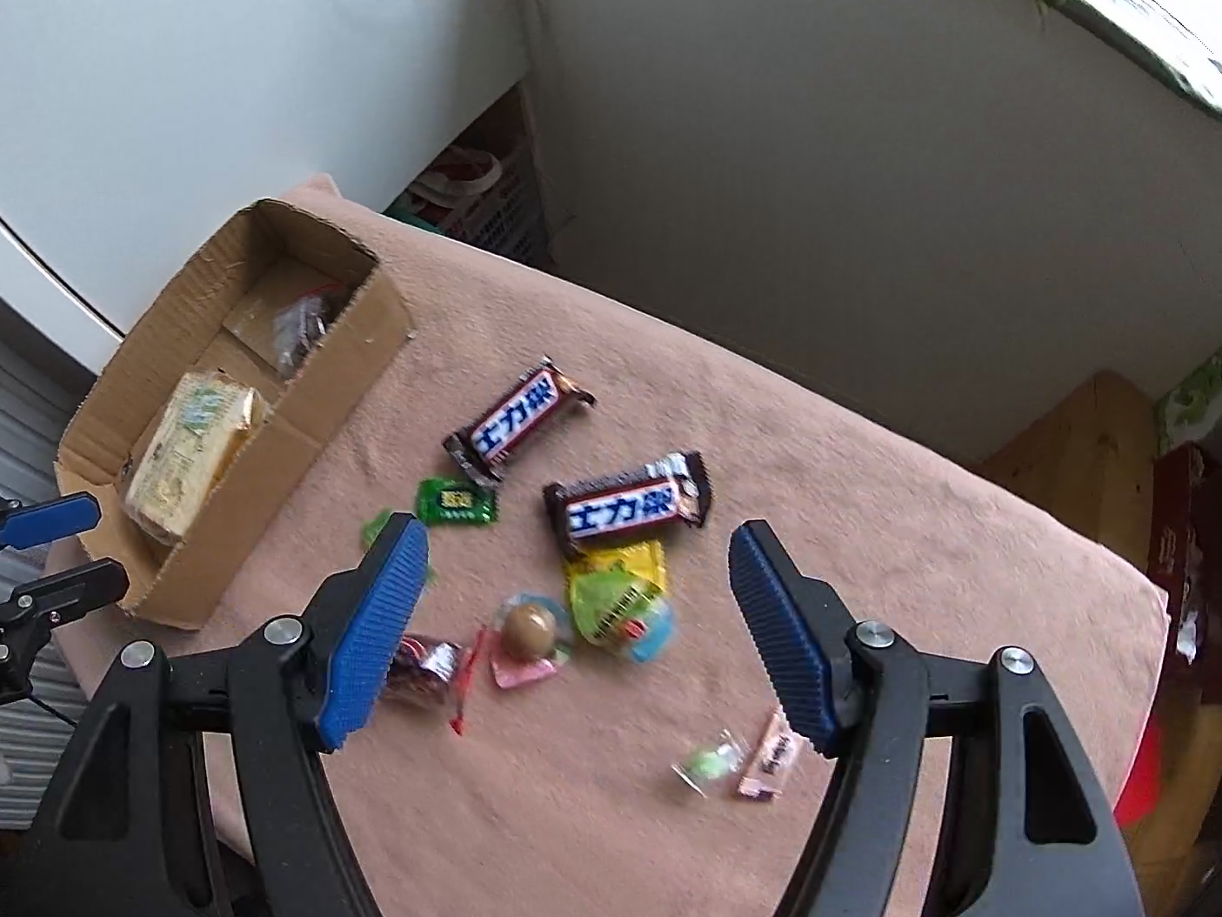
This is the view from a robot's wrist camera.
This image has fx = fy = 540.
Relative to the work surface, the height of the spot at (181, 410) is 0.036 meters.
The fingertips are 0.133 meters off the work surface.
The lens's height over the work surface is 0.265 meters.
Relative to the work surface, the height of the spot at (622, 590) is 0.017 meters.
